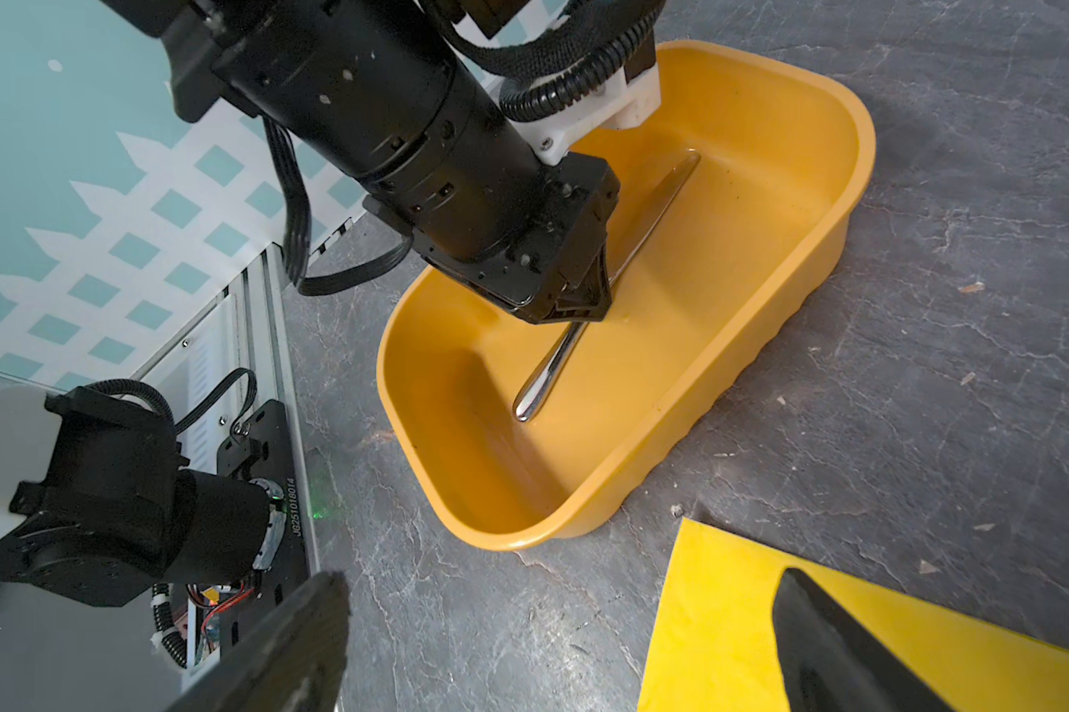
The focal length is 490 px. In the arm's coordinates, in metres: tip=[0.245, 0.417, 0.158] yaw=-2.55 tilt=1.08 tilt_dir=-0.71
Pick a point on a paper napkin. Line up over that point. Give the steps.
Paper napkin: at (717, 663)
Spot straight below the gripper: (705, 626)
Gap right in the image ≈ 0.002 m
Gap up in the image ≈ -0.012 m
Image right, in the arm's axes = (cos(yaw), sin(yaw)) = (cos(-2.55), sin(-2.55)) = (-0.830, -0.558)
Image up, in the arm's axes = (-sin(yaw), cos(yaw)) = (0.558, -0.830)
Move = gap right * image right + gap up * image up = 0.002 * (-0.830, -0.558) + (-0.012) * (0.558, -0.830) = (-0.008, 0.009) m
Goal = tip + move = (0.245, 0.417) + (-0.008, 0.009) = (0.237, 0.426) m
Length of the move = sqrt((-0.008)^2 + 0.009^2) = 0.012 m
Lined up to begin with (within 0.02 m)? 0.012 < 0.02, so yes
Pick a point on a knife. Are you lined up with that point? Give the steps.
Knife: at (651, 214)
Spot straight below the gripper: (705, 626)
Gap right in the image ≈ 0.003 m
Gap up in the image ≈ 0.209 m
Image right, in the arm's axes = (cos(yaw), sin(yaw)) = (cos(-2.55), sin(-2.55)) = (-0.830, -0.558)
Image up, in the arm's axes = (-sin(yaw), cos(yaw)) = (0.558, -0.830)
Move = gap right * image right + gap up * image up = 0.003 * (-0.830, -0.558) + 0.209 * (0.558, -0.830) = (0.114, -0.175) m
Goal = tip + move = (0.245, 0.417) + (0.114, -0.175) = (0.359, 0.242) m
Length of the move = sqrt(0.114^2 + (-0.175)^2) = 0.209 m
Lined up (within 0.02 m)? 0.209 >= 0.02, so no
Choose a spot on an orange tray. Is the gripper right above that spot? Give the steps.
Orange tray: at (815, 236)
Spot straight below the gripper: (705, 626)
Gap right in the image ≈ 0.074 m
Gap up in the image ≈ 0.116 m
Image right, in the arm's axes = (cos(yaw), sin(yaw)) = (cos(-2.55), sin(-2.55)) = (-0.830, -0.558)
Image up, in the arm's axes = (-sin(yaw), cos(yaw)) = (0.558, -0.830)
Move = gap right * image right + gap up * image up = 0.074 * (-0.830, -0.558) + 0.116 * (0.558, -0.830) = (0.003, -0.138) m
Goal = tip + move = (0.245, 0.417) + (0.003, -0.138) = (0.248, 0.279) m
Length of the move = sqrt(0.003^2 + (-0.138)^2) = 0.138 m
Lined up (within 0.02 m)? 0.138 >= 0.02, so no
